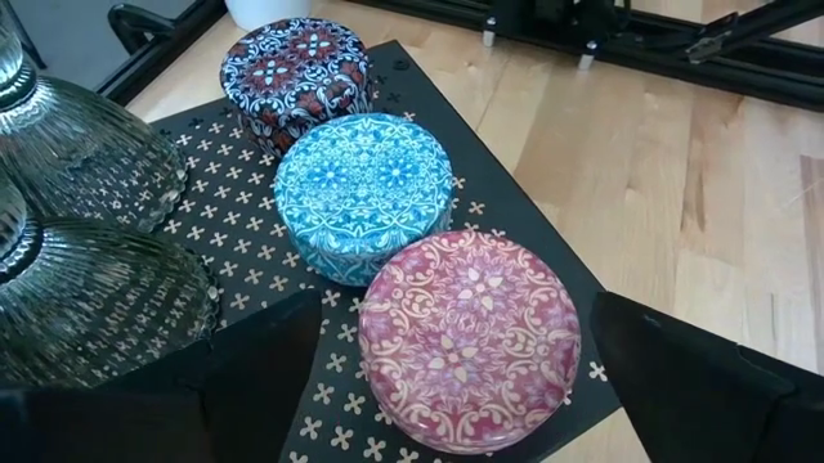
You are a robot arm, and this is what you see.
Question: Identify whichever of the purple tin @ (296, 71) and the pink tin @ (470, 337) lies farther from the camera.
Options: the purple tin | the pink tin
Answer: the purple tin

Question: the blue tin @ (363, 190), width
Options: 30 mm | 62 mm | 126 mm | 257 mm
Answer: 62 mm

Question: What's the z-distance of the blue tin @ (363, 190) from the camera?
Options: 71 mm | 143 mm | 100 mm
Answer: 143 mm

